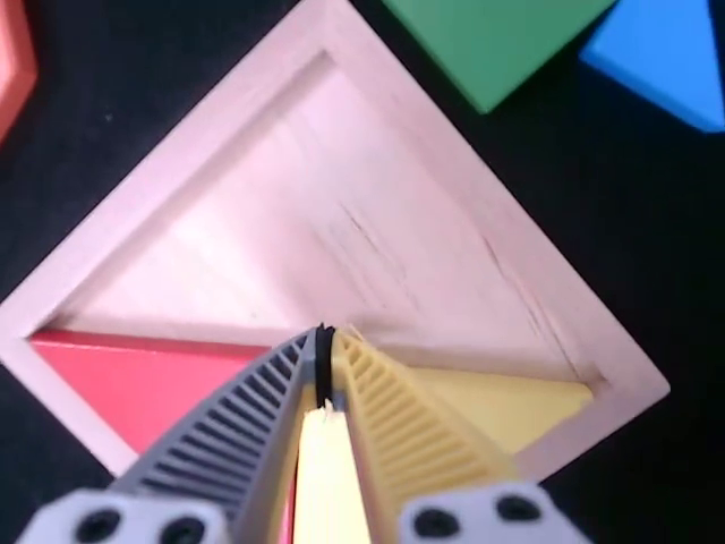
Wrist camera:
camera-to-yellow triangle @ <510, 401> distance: 0.137m
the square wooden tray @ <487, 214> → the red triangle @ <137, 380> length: 0.103m
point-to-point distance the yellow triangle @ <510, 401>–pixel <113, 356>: 0.107m
